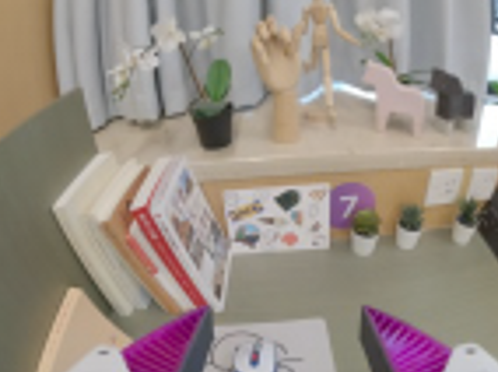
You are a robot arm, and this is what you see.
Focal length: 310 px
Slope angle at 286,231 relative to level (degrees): 79
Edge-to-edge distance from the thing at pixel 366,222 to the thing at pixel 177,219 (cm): 25.2
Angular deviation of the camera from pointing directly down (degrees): 59
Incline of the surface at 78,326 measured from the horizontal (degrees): 79
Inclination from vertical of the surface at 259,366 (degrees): 82
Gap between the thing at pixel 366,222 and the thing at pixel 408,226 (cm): 4.6
